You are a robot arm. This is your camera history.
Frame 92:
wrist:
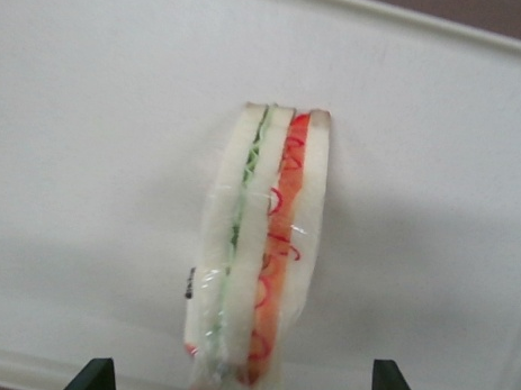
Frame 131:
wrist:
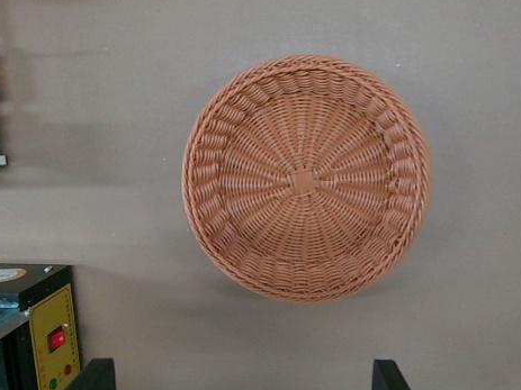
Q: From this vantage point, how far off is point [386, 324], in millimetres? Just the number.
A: 584
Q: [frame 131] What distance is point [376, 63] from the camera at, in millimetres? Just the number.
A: 539
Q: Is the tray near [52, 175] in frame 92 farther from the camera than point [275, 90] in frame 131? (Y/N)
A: N
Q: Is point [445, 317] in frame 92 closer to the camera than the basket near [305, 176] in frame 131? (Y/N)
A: Y
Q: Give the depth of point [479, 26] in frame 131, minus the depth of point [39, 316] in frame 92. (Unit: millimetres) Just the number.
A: 244
